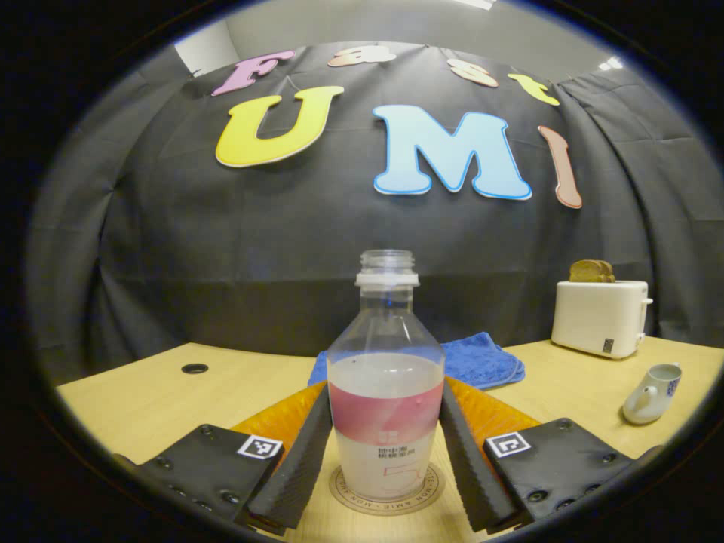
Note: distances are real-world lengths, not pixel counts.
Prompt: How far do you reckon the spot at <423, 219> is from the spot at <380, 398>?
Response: 41.9cm.

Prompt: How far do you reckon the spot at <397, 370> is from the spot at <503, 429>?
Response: 5.8cm.

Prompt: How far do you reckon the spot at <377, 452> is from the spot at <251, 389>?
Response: 30.4cm.

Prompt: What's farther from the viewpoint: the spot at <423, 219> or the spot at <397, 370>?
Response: The spot at <423, 219>.

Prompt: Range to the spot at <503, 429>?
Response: 6.7cm.

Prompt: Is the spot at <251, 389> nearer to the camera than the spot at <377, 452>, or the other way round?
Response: The spot at <377, 452>.

